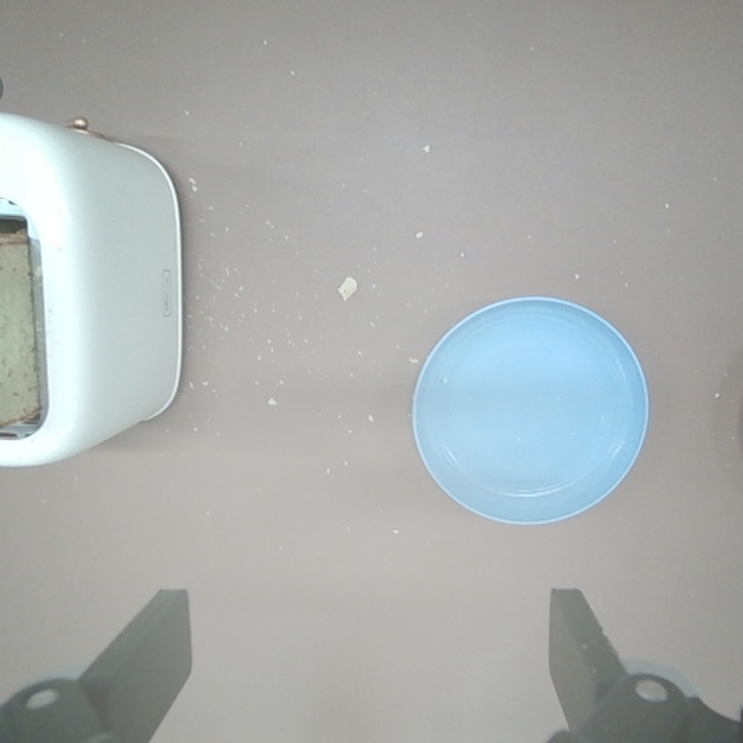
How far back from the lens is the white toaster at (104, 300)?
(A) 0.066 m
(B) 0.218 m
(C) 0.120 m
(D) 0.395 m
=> (D) 0.395 m
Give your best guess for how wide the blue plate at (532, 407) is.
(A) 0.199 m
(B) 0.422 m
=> (A) 0.199 m
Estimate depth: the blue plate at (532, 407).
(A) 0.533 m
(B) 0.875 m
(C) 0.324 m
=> (A) 0.533 m
